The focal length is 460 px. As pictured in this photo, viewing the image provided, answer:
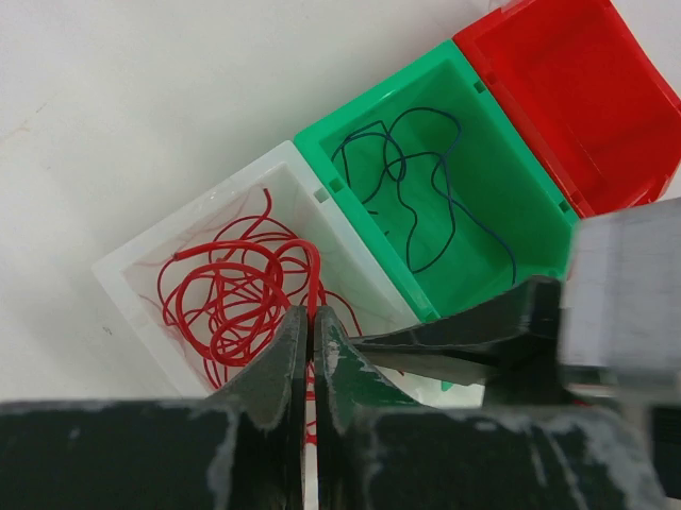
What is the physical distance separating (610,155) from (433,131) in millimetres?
153

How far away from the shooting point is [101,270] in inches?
8.34

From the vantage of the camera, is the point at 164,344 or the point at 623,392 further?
the point at 164,344

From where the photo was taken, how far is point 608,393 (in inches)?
3.49

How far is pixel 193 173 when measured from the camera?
0.305m

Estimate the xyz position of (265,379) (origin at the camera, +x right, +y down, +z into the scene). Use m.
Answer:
(-0.014, 0.023, 0.085)

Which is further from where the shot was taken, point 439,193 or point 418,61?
point 439,193

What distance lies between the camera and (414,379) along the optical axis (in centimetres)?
27.9

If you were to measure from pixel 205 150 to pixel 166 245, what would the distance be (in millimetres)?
107

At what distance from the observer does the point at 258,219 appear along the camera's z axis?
0.295 metres

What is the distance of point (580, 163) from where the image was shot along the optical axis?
384mm

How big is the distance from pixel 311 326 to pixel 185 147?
22.7 cm

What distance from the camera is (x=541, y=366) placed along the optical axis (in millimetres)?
155

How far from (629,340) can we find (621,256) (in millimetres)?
17

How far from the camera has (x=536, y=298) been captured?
14.5 centimetres

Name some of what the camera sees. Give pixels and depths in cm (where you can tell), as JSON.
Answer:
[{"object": "green bin", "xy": [498, 202], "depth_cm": 31.3}, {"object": "red bin", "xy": [572, 96], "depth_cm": 36.1}, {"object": "white bin", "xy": [138, 266], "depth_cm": 21.9}, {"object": "dark blue cable", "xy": [413, 191]}]

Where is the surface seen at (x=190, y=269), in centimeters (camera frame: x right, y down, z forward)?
(-9.4, 0.9, 28.4)

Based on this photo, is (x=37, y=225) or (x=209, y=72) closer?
(x=37, y=225)
